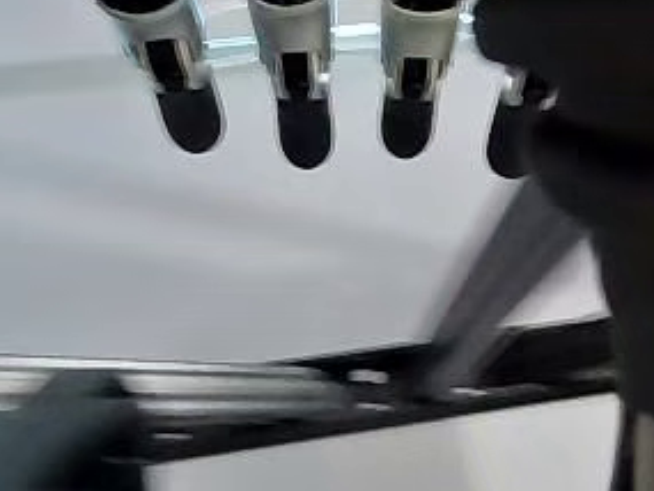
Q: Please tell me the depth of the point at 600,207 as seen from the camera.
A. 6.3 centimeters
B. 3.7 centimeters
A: A
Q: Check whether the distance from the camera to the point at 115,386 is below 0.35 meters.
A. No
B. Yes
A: B
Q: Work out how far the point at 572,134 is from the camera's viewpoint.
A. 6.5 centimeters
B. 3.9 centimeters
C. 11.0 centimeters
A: A
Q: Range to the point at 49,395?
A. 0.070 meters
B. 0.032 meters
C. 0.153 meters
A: C
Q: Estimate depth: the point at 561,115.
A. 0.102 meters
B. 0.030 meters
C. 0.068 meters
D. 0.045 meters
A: C
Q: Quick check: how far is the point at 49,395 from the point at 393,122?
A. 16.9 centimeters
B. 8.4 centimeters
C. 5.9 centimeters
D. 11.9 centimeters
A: D
